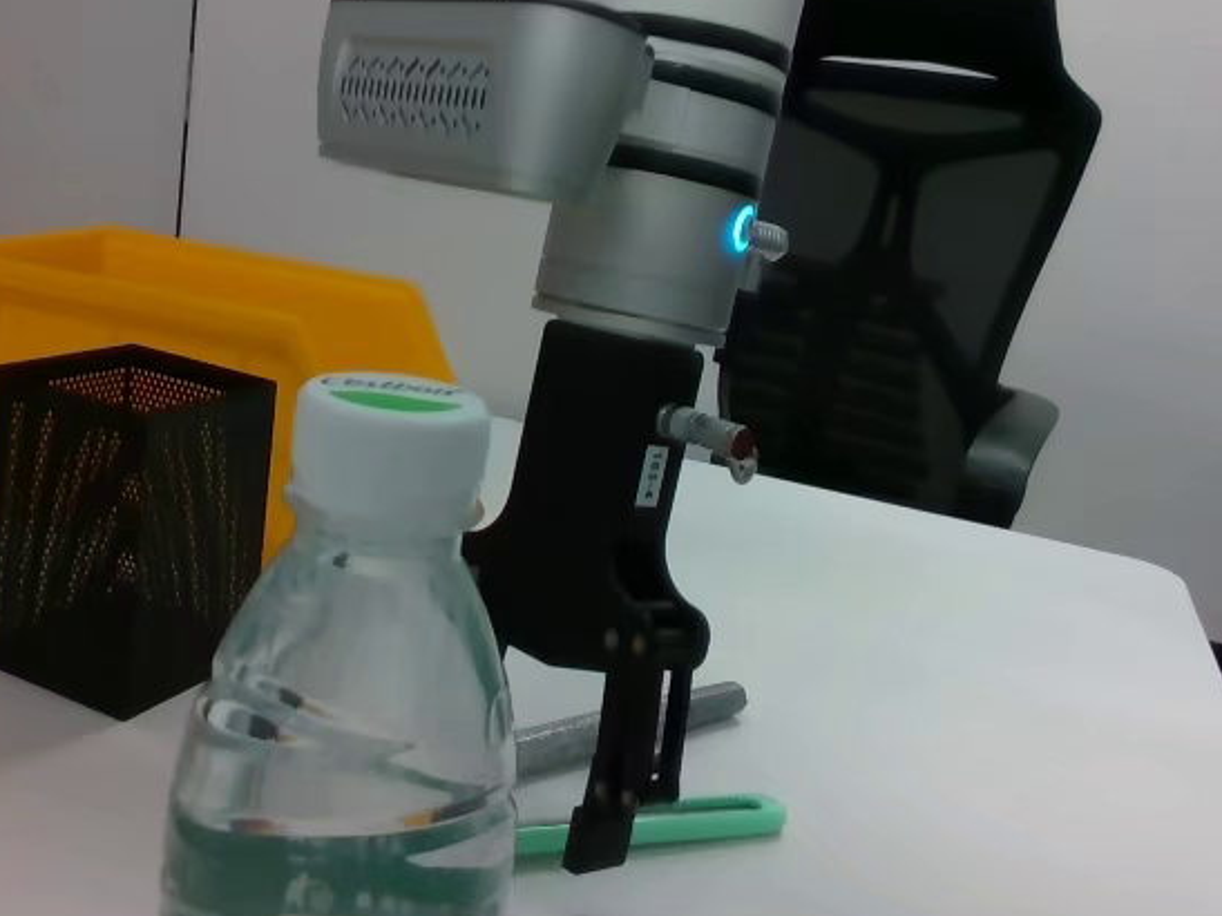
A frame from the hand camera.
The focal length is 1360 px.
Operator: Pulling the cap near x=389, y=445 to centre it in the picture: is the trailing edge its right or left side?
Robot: left
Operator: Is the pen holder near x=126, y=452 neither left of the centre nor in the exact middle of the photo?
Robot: no
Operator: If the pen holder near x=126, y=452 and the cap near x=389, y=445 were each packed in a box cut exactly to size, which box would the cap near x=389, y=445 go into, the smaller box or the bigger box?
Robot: the smaller box
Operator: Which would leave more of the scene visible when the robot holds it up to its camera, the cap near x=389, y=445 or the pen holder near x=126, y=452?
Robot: the cap
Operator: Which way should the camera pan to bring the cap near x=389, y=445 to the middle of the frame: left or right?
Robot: left
